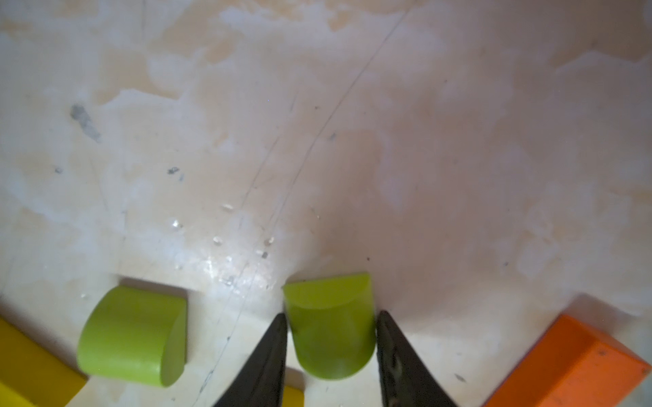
Of the lime-green block at [132, 341] or the orange block at [578, 369], which would a right-moving sweep hit last? -> the orange block
If the image were mirrored left-to-right, which side would the lime-green block at [132, 341] be on relative to the orange block at [578, 369], right or left? -> right
